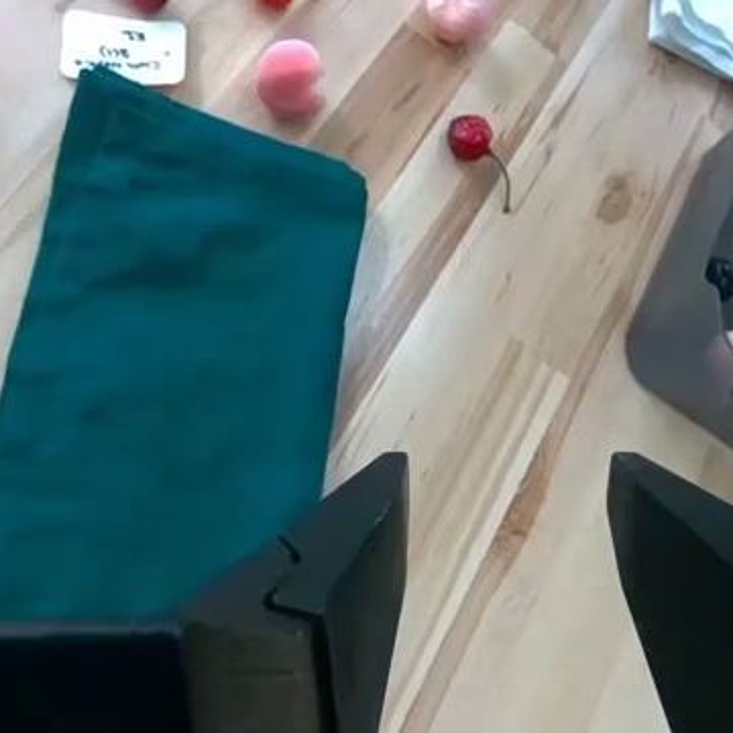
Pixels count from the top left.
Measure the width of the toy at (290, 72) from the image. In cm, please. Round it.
3 cm

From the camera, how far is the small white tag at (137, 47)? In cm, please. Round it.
29 cm

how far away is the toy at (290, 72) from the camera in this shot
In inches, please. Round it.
12 in

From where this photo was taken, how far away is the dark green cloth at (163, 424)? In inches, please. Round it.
10 in

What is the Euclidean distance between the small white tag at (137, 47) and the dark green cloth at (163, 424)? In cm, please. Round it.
17 cm

